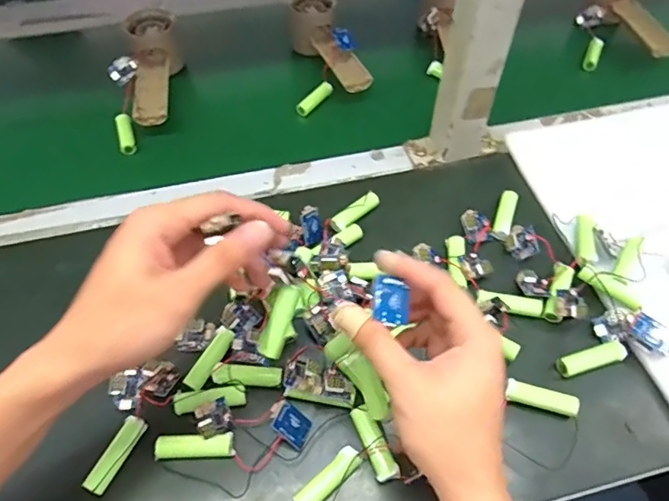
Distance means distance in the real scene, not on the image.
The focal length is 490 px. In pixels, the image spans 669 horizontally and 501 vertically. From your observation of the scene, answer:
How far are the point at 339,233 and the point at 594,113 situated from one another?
1.074 ft

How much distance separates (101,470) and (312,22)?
0.504 metres

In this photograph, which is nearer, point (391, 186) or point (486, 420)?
point (486, 420)

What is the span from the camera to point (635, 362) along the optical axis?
36.7 centimetres

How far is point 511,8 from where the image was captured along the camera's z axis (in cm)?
37.5

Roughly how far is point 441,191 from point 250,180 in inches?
7.36

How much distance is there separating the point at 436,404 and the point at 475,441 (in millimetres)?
26

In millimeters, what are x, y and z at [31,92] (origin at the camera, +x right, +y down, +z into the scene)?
(-542, -283, 870)

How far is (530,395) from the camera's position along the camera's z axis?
346mm

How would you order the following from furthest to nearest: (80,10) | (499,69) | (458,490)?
(80,10), (499,69), (458,490)

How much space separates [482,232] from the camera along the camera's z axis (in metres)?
0.432

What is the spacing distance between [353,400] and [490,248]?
188 millimetres

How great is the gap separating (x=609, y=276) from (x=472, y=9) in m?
0.237

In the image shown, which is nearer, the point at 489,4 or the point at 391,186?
the point at 489,4

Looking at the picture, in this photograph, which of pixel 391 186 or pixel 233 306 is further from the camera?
pixel 391 186

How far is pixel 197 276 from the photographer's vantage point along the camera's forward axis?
251 millimetres

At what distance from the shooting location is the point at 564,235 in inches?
16.65

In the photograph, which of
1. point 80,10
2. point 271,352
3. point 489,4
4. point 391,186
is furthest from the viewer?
point 80,10

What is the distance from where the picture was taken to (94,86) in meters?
0.954

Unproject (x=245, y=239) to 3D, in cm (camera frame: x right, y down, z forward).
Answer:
(-4.8, -0.6, 26.5)

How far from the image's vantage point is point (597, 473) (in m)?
0.332

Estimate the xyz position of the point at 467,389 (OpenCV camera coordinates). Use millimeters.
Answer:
(69, 72, 253)

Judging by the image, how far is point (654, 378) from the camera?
360 millimetres
